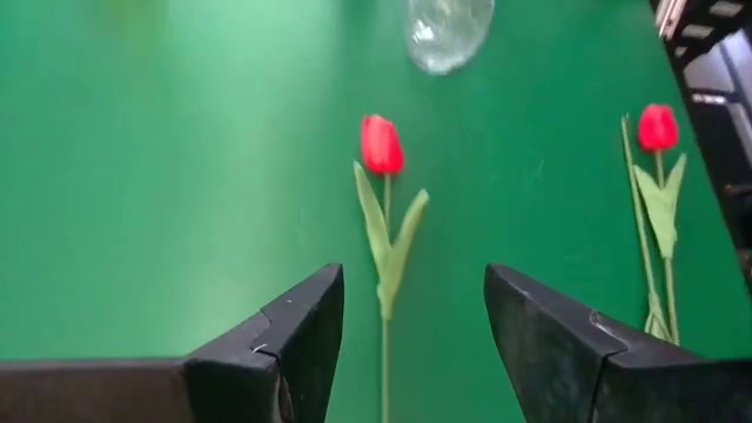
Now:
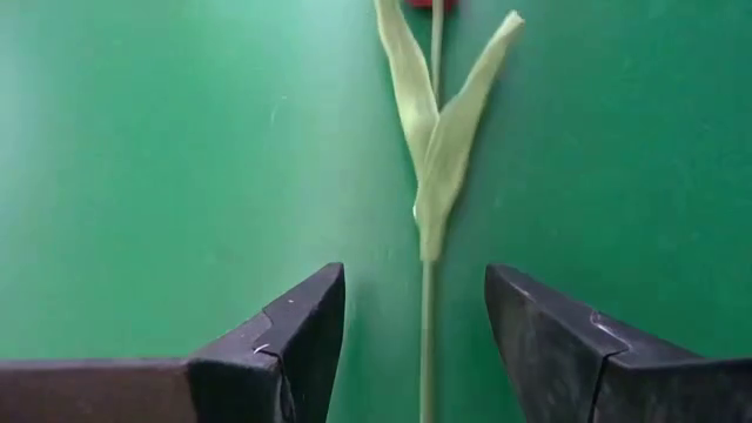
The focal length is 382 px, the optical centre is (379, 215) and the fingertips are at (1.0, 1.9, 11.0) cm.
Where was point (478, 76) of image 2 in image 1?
[408, 226]
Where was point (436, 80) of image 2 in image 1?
[388, 226]
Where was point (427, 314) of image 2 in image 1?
[385, 348]
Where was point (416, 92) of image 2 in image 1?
[379, 234]
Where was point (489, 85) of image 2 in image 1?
[414, 231]
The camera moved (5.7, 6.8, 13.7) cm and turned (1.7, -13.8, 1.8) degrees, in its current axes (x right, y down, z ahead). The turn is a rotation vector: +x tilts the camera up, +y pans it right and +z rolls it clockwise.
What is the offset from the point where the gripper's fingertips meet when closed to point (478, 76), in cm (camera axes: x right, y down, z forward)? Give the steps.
Match in image 1: (408, 226)
Lens distortion: small
With the camera's turn undone = (408, 226) rotated by (-1.7, 13.8, -1.8) degrees = (505, 236)
Disparity in y = 236 - 76 = 160 px
Pixels from centre = 236 - 215 = 21 px
Depth = (focal length * move down - pixels from centre * move ahead) / disparity = (382 * 6.8 - 21 * 13.7) / 160 = (2597.6 - 287.7) / 160 = 2309.9 / 160 = 14.4 cm
Right of the camera = (x - centre x) * depth / focal length = (478 - 379) * 14.4 / 382 = 3.7 cm
Down from the camera = (y - centre y) * depth / focal length = (76 - 215) * 14.4 / 382 = -5.2 cm
From the fingertips = (right, down, depth) - fingertips = (3.7, -5.2, 14.4) - (1.0, 1.9, 11.0) = (2.7, -7.1, 3.4) cm
Is that point where the fingertips would close? no
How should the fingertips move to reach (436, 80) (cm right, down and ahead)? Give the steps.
Match in image 1: (388, 226)
Lens distortion: small
With the camera's turn undone = (388, 226) rotated by (-1.7, 13.8, -1.8) degrees = (483, 236)
Disparity in y = 236 - 80 = 156 px
Pixels from centre = 236 - 215 = 21 px
Depth = (focal length * move down - pixels from centre * move ahead) / disparity = (382 * 6.8 - 21 * 13.7) / 156 = (2597.6 - 287.7) / 156 = 2309.9 / 156 = 14.8 cm
Right of the camera = (x - centre x) * depth / focal length = (436 - 379) * 14.8 / 382 = 2.2 cm
Down from the camera = (y - centre y) * depth / focal length = (80 - 215) * 14.8 / 382 = -5.2 cm
From the fingertips = (right, down, depth) - fingertips = (2.2, -5.2, 14.8) - (1.0, 1.9, 11.0) = (1.2, -7.1, 3.8) cm
Is that point where the fingertips would close? no
